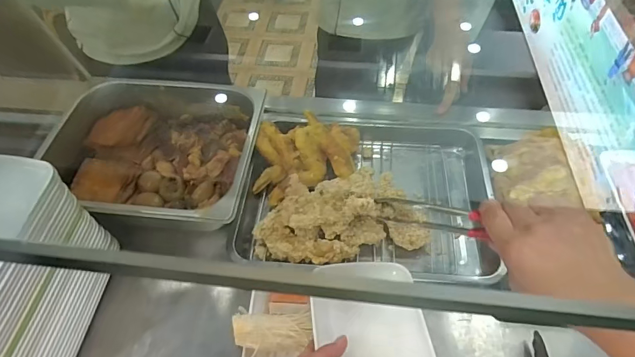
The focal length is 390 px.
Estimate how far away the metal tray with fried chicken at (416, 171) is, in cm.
63.1
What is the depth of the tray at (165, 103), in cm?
63.1
